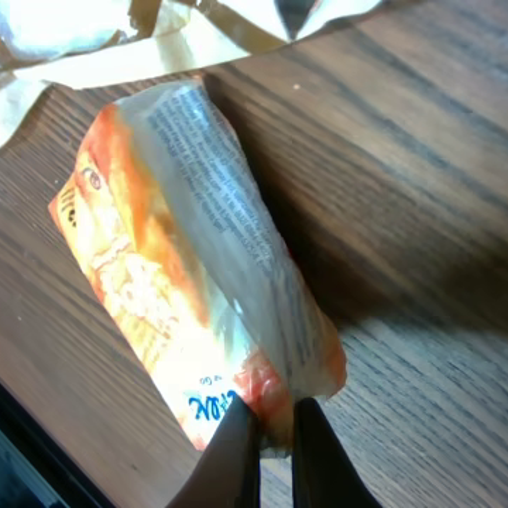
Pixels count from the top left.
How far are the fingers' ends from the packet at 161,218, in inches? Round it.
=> That's about 2 in.
